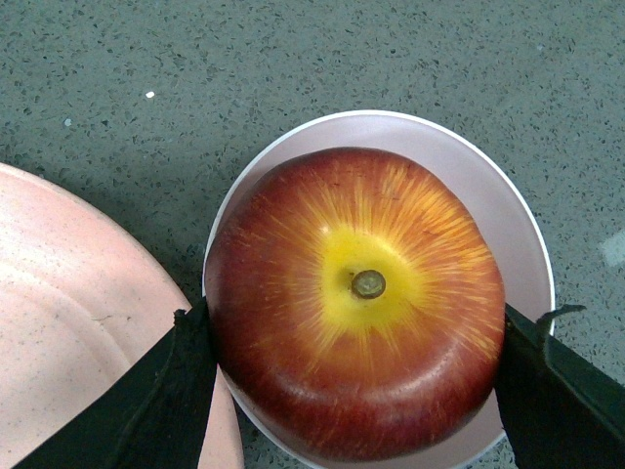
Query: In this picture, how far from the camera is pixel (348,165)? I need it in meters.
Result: 0.088
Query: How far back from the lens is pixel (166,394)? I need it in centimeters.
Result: 7.0
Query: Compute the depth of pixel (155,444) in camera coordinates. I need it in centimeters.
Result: 6.7
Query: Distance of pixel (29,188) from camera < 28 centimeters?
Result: yes
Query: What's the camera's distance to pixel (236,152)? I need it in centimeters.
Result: 17.1
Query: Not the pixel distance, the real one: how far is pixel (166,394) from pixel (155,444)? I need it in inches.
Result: 0.3
